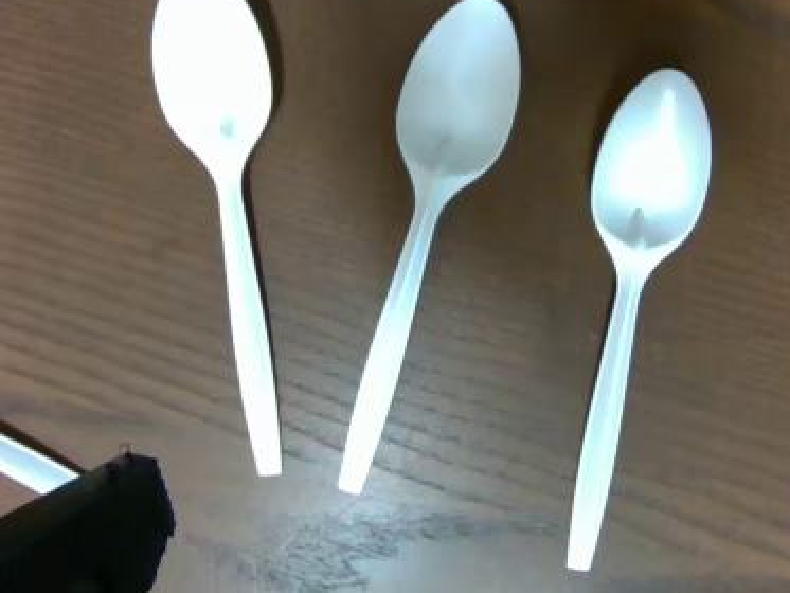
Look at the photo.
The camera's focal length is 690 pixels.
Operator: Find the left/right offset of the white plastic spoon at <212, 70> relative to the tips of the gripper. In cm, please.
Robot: left 8.6
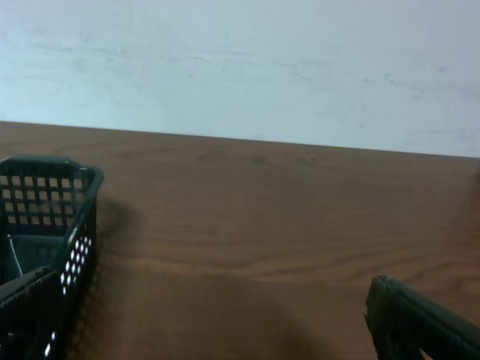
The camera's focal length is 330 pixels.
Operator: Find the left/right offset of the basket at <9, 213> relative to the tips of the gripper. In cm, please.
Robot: left 20.9
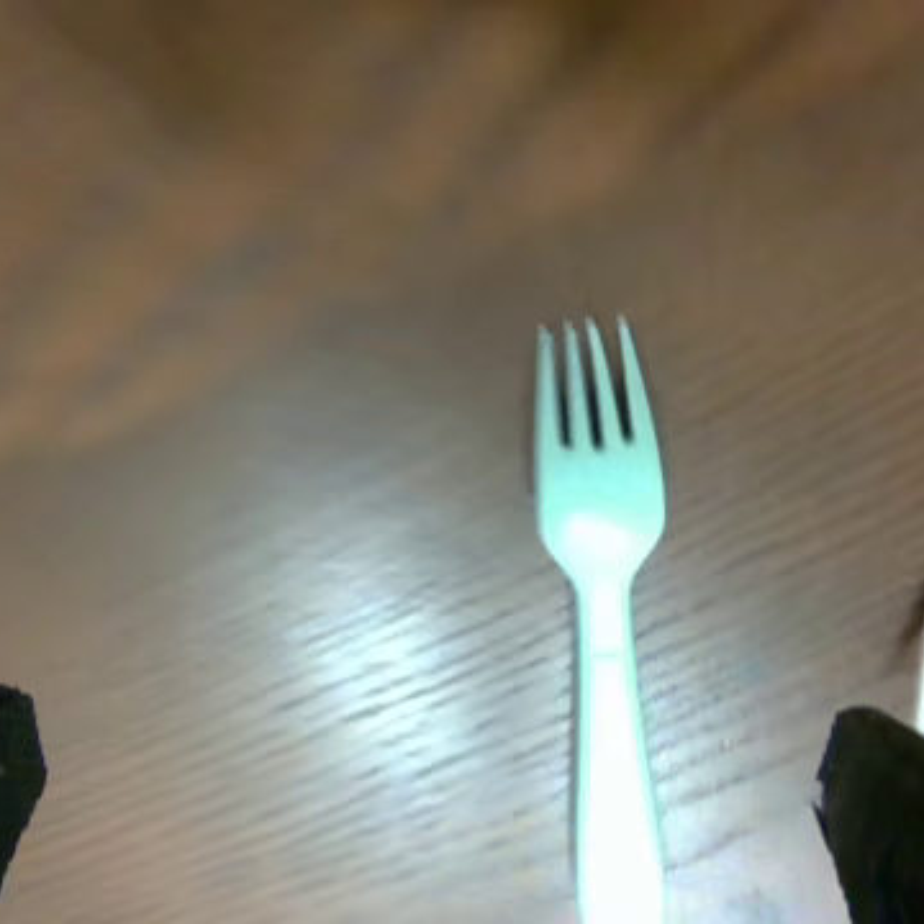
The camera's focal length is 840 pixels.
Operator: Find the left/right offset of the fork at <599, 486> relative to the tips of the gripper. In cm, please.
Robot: right 3.6
